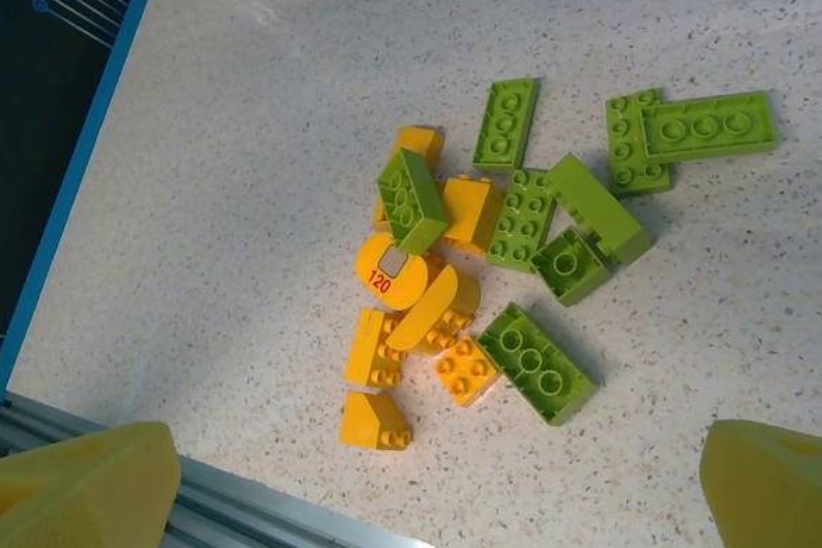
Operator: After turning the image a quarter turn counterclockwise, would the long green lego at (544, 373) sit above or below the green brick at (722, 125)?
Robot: below
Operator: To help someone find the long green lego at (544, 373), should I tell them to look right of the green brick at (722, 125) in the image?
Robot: no
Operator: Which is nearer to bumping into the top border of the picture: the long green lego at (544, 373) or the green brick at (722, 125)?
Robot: the green brick
